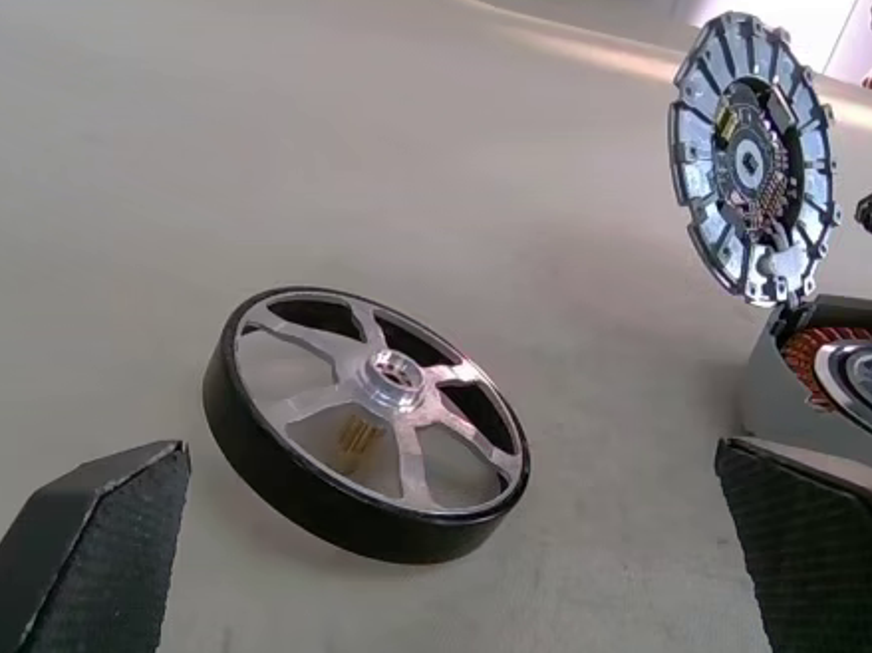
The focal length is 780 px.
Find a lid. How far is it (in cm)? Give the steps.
Pixel: (749, 122)
Endpoints: (740, 14), (765, 306)
Span in the image = √((765 - 740)² + (306 - 14)²) = 293 px
True span ≈ 8.9 cm
Distance = focal length · true span / span in the image = 780 · 8.9 / 293 = 23.7 cm
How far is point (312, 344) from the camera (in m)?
0.189
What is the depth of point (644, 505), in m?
0.214
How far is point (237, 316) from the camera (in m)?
0.187
